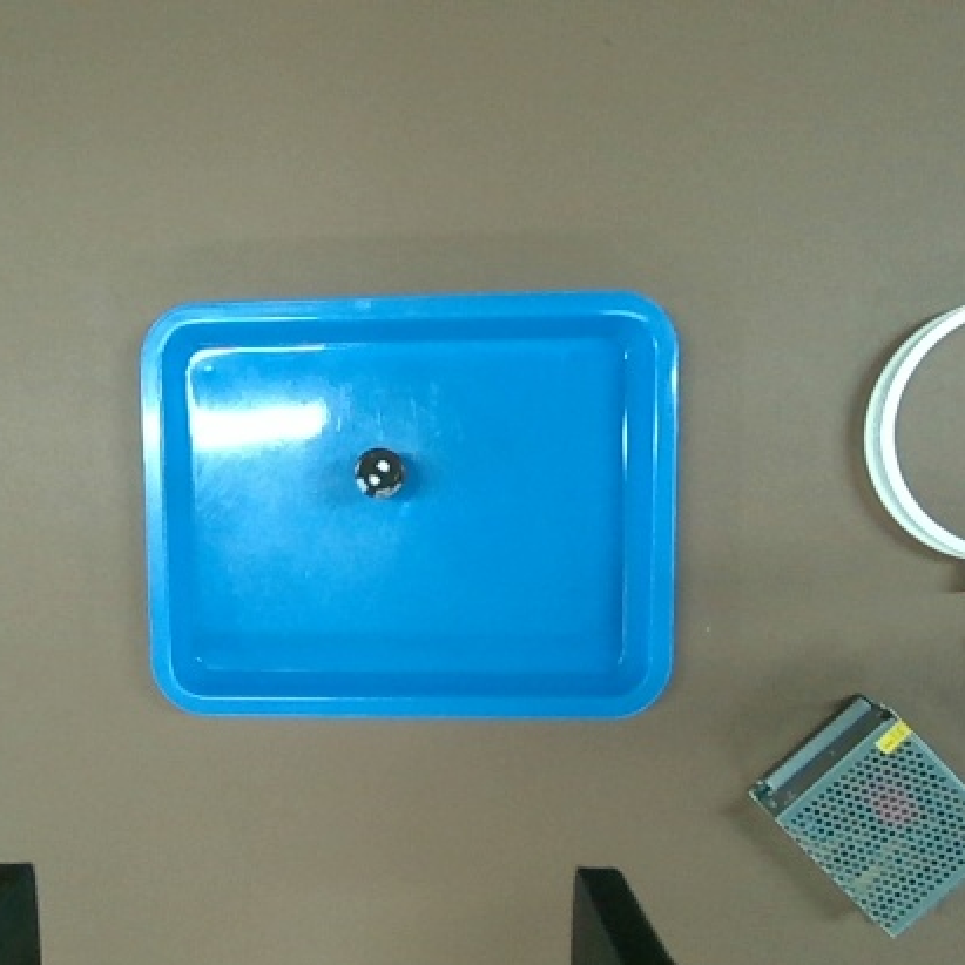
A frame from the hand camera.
Relative to where the jaws point in the wrist view, the capacitor seen at (383, 470) is 0.090m up.
The left/right displacement of the capacitor seen at (383, 470) relative to the tool tip is 0.023m right.
Counting only the direction the gripper points, the capacitor seen at (383, 470) is ahead of the jaw tips by 0.396m.
